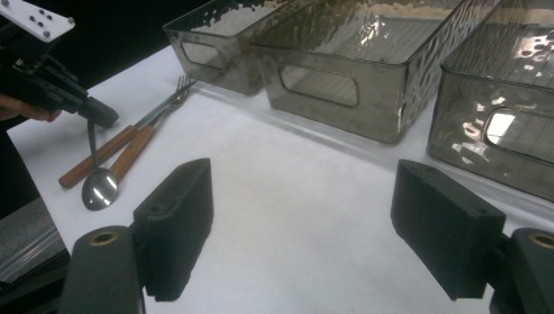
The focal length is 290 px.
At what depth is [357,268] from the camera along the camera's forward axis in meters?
0.179

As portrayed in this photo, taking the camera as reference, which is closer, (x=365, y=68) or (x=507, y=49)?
(x=365, y=68)

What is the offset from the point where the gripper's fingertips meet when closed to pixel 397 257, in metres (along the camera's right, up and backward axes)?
(0.067, -0.056, -0.065)

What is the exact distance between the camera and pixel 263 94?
1.148 ft

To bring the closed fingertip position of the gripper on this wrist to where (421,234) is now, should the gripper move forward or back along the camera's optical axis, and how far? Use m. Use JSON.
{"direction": "back", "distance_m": 0.028}

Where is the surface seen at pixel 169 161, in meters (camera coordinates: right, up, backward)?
(-0.112, -0.005, -0.297)

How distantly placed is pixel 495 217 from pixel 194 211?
0.246 feet

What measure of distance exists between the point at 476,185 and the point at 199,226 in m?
0.201

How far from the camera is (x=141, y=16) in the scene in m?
0.829

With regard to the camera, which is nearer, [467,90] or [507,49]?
[467,90]

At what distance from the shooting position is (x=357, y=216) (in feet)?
0.669

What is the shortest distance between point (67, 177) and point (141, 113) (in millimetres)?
124

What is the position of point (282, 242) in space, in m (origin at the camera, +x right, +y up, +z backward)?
(0.004, -0.061, -0.202)

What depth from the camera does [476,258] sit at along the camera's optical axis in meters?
0.068

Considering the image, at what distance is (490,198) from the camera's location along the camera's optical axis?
19.1cm

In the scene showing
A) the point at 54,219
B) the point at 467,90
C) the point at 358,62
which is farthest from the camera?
the point at 54,219

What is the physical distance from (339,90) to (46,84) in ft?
1.071

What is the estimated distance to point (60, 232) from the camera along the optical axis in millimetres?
256

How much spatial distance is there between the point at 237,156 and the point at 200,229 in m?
0.196

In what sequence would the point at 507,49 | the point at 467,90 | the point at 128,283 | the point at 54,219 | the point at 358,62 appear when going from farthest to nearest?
the point at 507,49
the point at 54,219
the point at 358,62
the point at 467,90
the point at 128,283

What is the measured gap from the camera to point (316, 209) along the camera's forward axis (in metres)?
0.216

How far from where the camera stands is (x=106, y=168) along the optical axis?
0.292 metres

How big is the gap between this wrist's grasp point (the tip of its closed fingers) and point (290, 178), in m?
0.132

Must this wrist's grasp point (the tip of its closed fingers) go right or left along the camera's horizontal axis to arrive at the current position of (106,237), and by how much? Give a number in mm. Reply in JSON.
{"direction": "left", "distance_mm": 48}

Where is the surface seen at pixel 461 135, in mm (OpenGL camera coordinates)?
(125, 14, -190)

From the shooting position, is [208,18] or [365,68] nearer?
[365,68]

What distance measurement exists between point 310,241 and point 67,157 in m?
0.321
